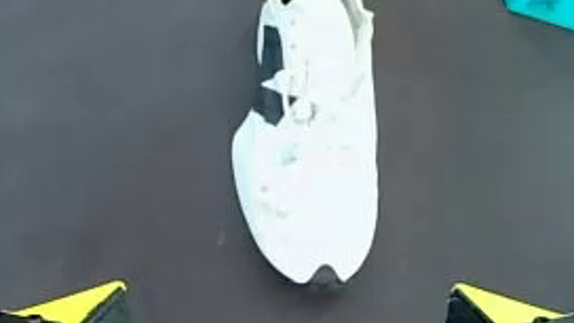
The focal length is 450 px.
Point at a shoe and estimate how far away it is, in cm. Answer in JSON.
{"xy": [304, 148], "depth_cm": 30.4}
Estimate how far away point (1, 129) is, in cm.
35.9
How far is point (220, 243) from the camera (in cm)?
33.8
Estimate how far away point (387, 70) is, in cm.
43.0
